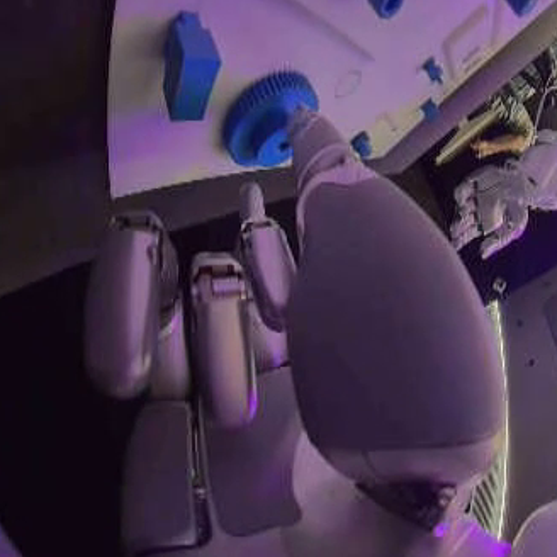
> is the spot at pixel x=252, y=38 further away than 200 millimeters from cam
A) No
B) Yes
A) No
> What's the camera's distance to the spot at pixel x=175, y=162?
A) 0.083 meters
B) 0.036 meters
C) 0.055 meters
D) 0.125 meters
D) 0.125 meters
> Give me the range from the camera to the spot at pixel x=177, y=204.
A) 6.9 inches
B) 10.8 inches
A) 6.9 inches
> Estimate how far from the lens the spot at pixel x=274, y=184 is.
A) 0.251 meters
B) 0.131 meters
A) 0.251 meters
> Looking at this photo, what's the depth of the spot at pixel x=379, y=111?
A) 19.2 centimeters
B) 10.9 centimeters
A) 19.2 centimeters
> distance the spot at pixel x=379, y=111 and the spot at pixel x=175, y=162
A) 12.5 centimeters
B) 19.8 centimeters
B) 19.8 centimeters
